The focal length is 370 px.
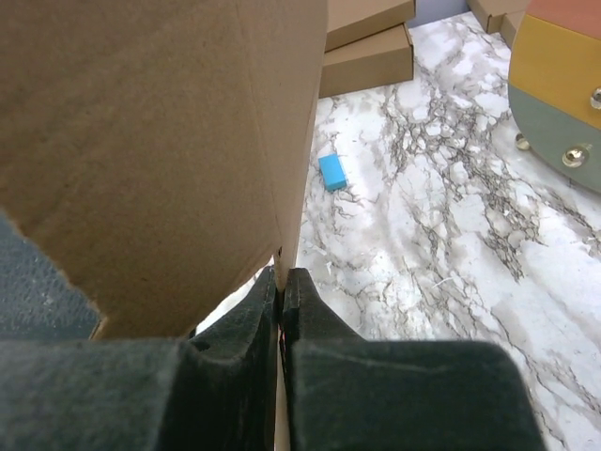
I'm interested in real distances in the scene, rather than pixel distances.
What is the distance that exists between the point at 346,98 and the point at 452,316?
1.356 ft

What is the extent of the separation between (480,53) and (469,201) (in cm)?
32.1

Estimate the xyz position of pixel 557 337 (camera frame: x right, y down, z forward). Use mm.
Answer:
(247, 107, 354)

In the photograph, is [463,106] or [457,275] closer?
[457,275]

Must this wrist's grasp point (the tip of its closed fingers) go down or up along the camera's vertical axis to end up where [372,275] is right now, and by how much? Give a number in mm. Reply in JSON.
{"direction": "down", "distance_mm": 39}

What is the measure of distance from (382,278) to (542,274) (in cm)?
16.8

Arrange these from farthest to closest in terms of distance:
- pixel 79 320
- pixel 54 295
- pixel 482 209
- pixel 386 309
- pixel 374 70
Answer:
pixel 374 70
pixel 54 295
pixel 79 320
pixel 482 209
pixel 386 309

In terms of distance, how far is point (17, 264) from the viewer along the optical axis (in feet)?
2.01

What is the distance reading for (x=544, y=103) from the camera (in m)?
0.40

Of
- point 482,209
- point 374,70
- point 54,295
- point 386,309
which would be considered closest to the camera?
point 386,309

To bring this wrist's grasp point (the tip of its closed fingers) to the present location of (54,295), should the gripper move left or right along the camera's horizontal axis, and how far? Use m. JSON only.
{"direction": "left", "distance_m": 0.366}

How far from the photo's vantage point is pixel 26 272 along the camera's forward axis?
1.958ft

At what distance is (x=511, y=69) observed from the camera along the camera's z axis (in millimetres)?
414

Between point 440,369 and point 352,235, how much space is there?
451mm

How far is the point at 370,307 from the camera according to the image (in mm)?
419

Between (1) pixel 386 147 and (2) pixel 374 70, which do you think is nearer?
(1) pixel 386 147

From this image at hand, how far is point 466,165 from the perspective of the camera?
1.629 feet

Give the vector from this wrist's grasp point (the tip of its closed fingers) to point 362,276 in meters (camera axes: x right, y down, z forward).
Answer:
(0.079, 0.041, 0.294)

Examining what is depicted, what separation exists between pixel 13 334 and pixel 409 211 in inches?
23.05

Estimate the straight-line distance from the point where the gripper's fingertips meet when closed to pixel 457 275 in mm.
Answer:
323

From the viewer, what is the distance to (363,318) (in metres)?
0.41

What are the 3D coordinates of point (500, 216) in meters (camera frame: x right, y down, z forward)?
(0.238, -0.013, 0.441)

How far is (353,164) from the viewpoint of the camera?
1.800ft

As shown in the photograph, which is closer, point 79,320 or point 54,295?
point 79,320

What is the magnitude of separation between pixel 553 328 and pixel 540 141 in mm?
216

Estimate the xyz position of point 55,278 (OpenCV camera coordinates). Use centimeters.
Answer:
(-38.6, 8.0, 57.2)

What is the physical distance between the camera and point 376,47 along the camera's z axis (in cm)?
59.8
